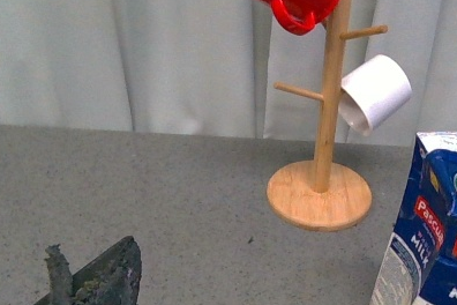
Prompt: Which side should I shove the wooden mug tree at <316, 194> from, left or right, so it slides out of the frame across the closer side edge?
Response: Left.

Prompt: If the photo is rotated 90 degrees clockwise, which ends up farther right: the wooden mug tree at <316, 194> or the small white cup at <375, 88>?
Response: The small white cup.

Prompt: If you cropped rows off the top of the photo one at a time, which of the wooden mug tree at <316, 194> or the small white cup at <375, 88> would disappear first?
Response: The small white cup.

